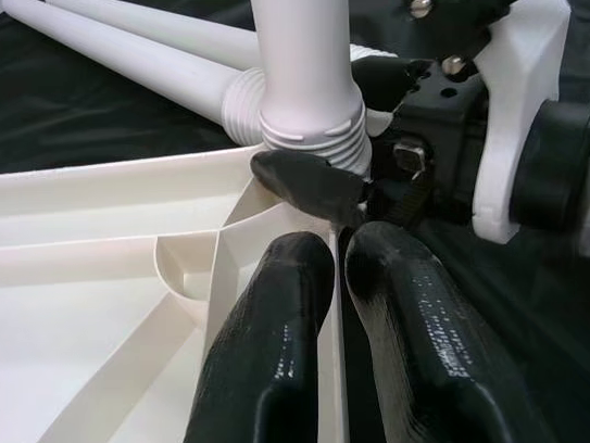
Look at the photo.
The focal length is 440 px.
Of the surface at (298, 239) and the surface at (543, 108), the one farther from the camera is the surface at (543, 108).
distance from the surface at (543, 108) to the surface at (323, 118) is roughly 7.5 centimetres
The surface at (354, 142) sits 17.7 centimetres from the camera.
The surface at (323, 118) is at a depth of 17.0 centimetres.
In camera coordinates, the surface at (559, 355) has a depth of 20.3 centimetres.
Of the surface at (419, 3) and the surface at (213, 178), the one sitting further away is the surface at (213, 178).
